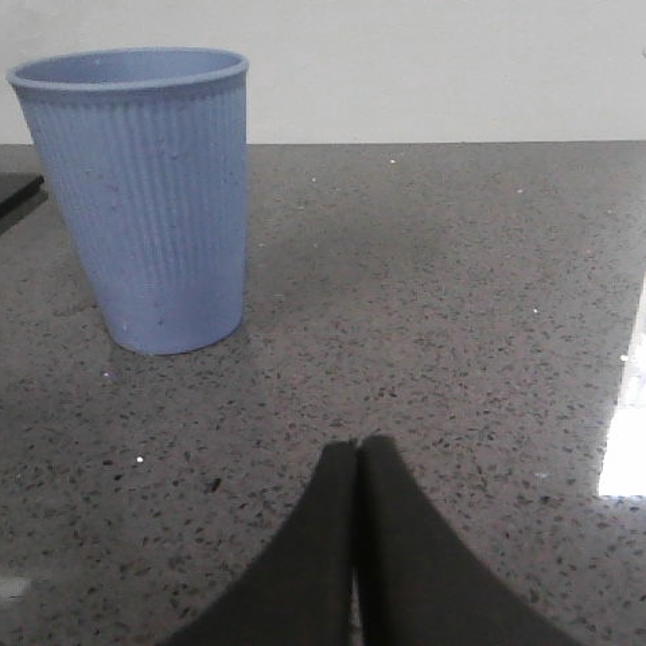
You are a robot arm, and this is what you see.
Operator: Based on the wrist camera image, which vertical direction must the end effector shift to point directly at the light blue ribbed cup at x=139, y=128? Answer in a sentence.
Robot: To aim directly at the light blue ribbed cup, the end effector must shift, in its own camera frame, up.
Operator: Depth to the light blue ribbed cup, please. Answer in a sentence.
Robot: Looking through the camera, the light blue ribbed cup is about 214 millimetres away.
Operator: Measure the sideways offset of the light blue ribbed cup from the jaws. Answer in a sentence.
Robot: Taken left-right from the claw, the light blue ribbed cup is located 72 millimetres to the left.
